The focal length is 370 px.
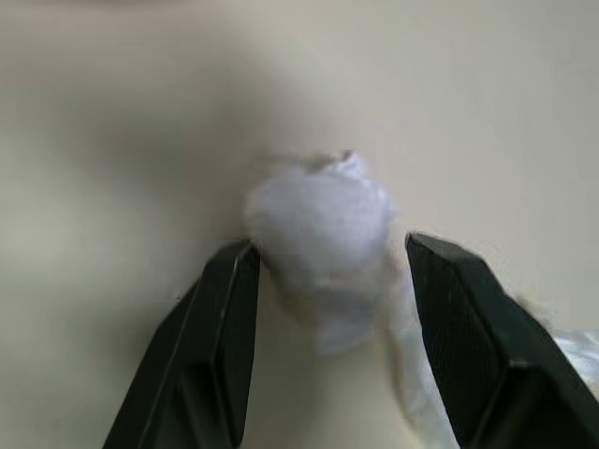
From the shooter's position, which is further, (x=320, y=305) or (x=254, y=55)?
(x=254, y=55)

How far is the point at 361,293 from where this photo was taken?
0.09 m

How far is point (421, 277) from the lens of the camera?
0.09 meters

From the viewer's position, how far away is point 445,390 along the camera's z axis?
0.08 m

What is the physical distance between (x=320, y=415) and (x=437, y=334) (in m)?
0.04

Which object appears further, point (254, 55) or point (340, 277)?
point (254, 55)

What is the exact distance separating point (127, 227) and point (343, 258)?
0.05 meters

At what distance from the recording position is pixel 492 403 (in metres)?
0.06

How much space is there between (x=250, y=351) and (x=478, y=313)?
4.6 centimetres

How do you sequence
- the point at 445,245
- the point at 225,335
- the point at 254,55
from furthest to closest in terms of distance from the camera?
the point at 254,55
the point at 445,245
the point at 225,335

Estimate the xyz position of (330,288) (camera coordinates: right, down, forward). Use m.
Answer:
(0.009, 0.016, 0.090)

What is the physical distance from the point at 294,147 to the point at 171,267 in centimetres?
4.7

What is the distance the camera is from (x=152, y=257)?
9.1 cm

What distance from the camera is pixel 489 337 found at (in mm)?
60

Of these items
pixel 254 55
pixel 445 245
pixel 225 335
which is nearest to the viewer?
pixel 225 335

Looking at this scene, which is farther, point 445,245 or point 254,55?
point 254,55

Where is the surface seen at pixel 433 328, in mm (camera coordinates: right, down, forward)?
(31, 23, 81)

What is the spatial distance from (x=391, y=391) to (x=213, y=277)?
66 mm

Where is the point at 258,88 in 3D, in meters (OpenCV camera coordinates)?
(-0.011, -0.040, 0.111)

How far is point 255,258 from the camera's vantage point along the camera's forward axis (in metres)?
0.09

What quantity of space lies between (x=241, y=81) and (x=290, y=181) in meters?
0.04

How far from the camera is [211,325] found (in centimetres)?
6.3

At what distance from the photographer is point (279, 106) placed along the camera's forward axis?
112 mm
